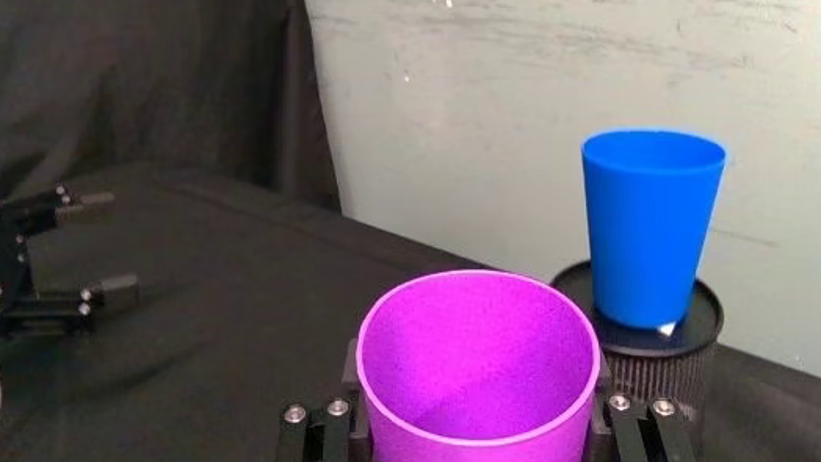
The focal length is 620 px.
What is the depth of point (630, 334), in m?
0.285
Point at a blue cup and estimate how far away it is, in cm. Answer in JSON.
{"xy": [654, 180], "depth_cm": 25.4}
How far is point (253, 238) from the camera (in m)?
0.602
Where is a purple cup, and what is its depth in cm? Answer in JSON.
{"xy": [480, 360], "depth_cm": 16.5}
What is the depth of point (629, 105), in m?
0.691
